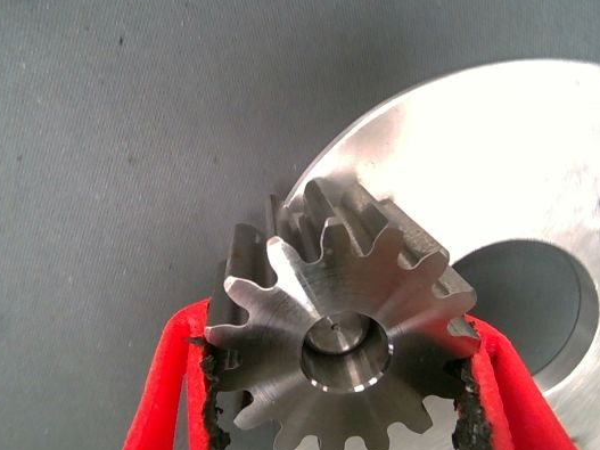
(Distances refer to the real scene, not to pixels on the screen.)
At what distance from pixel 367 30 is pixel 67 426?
142 millimetres

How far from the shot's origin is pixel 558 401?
133mm

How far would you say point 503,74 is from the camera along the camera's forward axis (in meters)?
0.104

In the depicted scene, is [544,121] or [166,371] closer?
[166,371]

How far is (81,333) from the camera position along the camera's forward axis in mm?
124

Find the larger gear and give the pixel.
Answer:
(338,318)

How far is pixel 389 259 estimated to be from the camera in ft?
0.243

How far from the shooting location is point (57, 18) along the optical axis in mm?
100

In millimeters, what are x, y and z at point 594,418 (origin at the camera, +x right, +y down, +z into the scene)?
(88, 57, 135)

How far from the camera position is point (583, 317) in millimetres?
130

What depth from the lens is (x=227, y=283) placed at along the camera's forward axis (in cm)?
7.4

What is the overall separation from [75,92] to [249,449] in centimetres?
11.6

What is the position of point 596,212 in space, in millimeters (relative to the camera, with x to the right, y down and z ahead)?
(76, -3, 116)

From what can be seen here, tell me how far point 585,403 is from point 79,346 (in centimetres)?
14.9

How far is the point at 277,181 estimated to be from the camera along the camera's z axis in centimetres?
11.6

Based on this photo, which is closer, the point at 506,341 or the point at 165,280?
the point at 506,341
